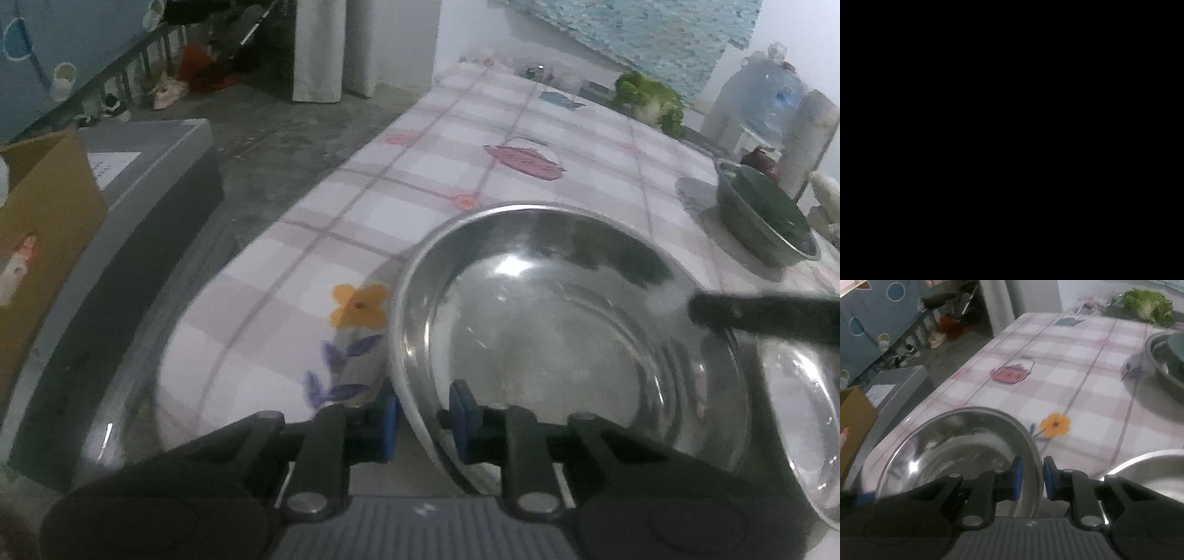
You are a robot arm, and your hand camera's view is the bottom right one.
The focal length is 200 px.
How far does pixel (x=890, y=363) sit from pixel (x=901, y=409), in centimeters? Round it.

Around 176 centimeters.

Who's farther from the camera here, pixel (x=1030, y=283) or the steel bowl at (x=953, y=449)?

Pixel (x=1030, y=283) is deeper.

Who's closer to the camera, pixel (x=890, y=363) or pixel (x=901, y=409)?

Pixel (x=901, y=409) is closer to the camera.

